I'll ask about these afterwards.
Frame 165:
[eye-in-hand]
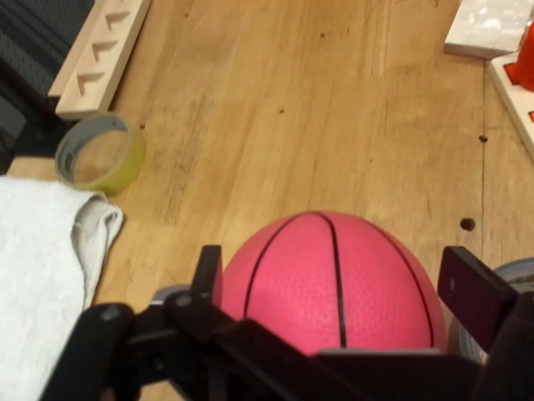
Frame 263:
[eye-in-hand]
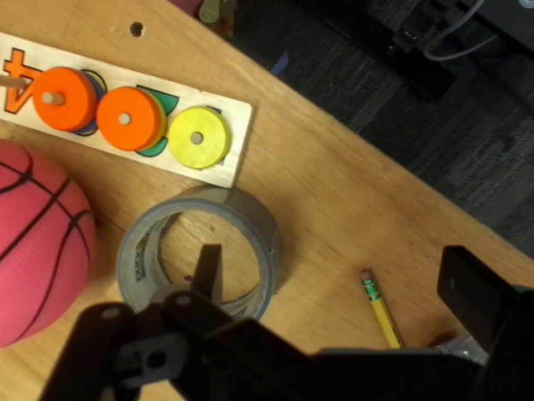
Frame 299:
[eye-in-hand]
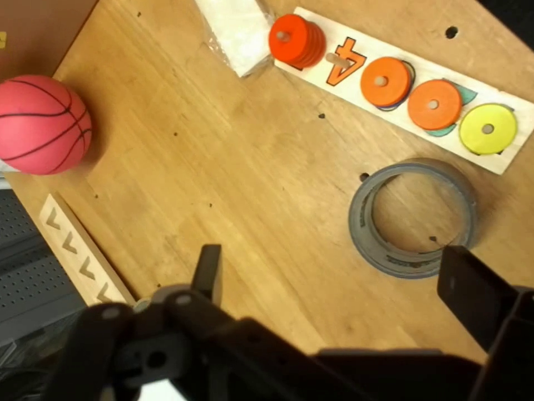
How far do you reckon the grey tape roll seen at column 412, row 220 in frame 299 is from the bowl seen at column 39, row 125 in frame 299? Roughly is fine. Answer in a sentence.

Between the grey tape roll seen at column 412, row 220 in frame 299 and the bowl seen at column 39, row 125 in frame 299, the distance is 0.40 m.

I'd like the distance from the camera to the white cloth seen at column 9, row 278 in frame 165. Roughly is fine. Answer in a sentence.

From where the picture was taken, the white cloth seen at column 9, row 278 in frame 165 is about 0.35 m away.

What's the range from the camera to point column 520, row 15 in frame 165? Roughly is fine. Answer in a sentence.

In camera coordinates, point column 520, row 15 in frame 165 has a depth of 0.32 m.

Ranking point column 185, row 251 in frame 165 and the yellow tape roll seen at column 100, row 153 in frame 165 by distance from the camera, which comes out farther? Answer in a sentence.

Of point column 185, row 251 in frame 165 and the yellow tape roll seen at column 100, row 153 in frame 165, the camera is farther from the yellow tape roll seen at column 100, row 153 in frame 165.

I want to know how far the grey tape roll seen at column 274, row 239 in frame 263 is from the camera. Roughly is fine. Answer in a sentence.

Relative to the camera, the grey tape roll seen at column 274, row 239 in frame 263 sits at a depth of 0.24 m.

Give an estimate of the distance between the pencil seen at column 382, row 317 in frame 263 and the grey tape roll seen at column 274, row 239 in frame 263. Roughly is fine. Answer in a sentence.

The distance separating the pencil seen at column 382, row 317 in frame 263 and the grey tape roll seen at column 274, row 239 in frame 263 is roughly 0.09 m.

